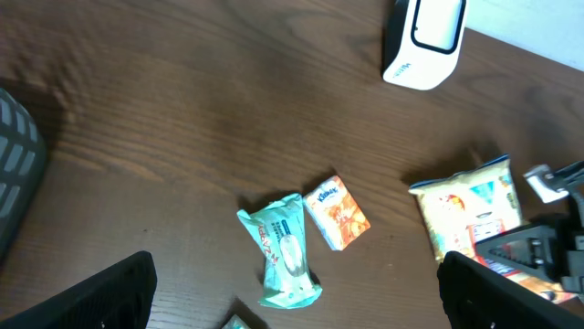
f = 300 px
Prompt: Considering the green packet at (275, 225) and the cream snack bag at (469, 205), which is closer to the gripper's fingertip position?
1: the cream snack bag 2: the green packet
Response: 2

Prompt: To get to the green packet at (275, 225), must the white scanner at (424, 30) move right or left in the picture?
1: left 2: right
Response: 1

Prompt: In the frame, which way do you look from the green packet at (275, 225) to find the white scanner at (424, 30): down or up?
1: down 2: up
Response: 2

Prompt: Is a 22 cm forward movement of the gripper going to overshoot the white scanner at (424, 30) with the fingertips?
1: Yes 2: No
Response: 2

